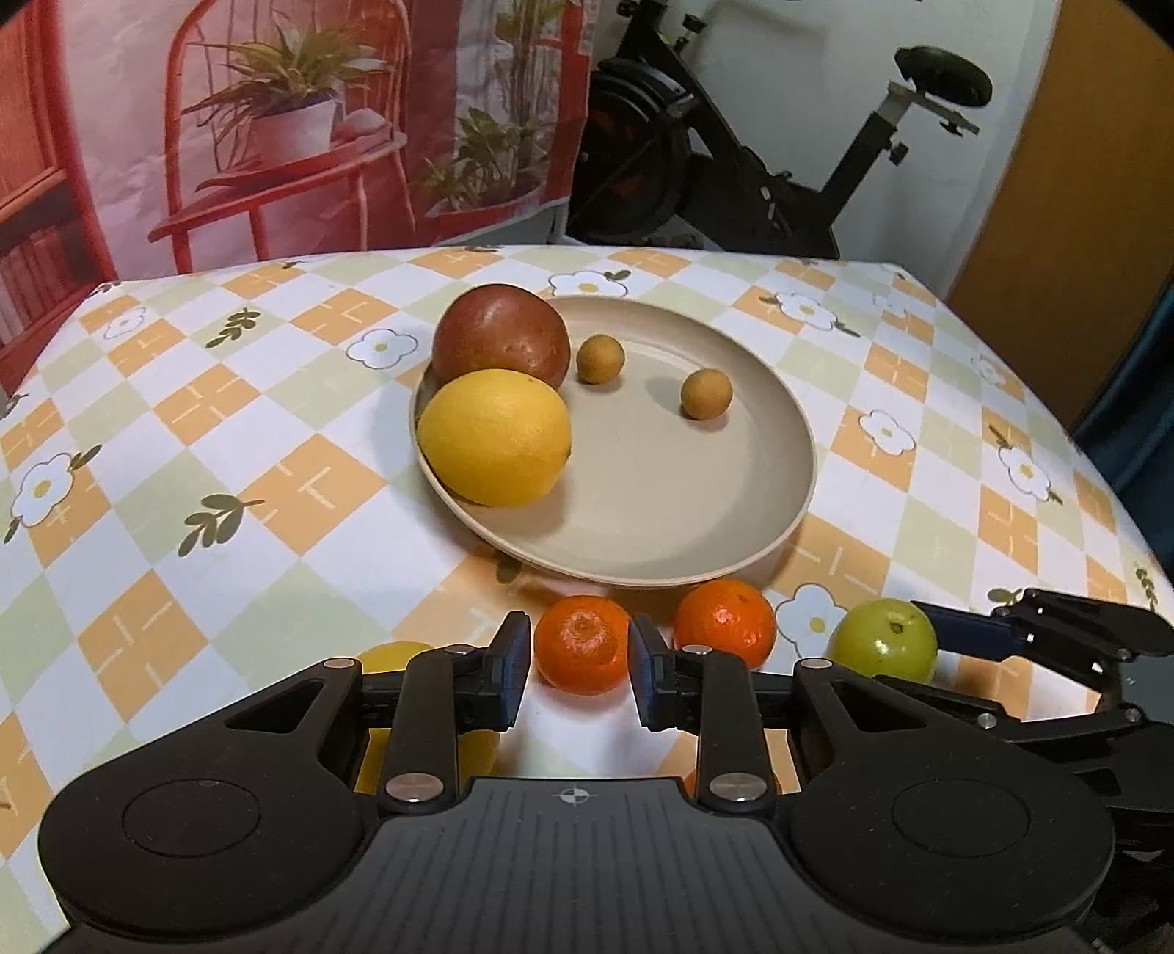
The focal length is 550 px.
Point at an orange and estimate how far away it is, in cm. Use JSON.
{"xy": [580, 637], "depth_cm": 17.9}
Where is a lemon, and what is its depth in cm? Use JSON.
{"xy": [495, 432], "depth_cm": 20.3}
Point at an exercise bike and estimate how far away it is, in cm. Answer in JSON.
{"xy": [642, 173], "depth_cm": 115.0}
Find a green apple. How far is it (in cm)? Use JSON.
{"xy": [882, 637], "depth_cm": 17.3}
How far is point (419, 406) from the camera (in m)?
0.24
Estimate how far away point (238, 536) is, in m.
0.21
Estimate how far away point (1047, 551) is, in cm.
26.2
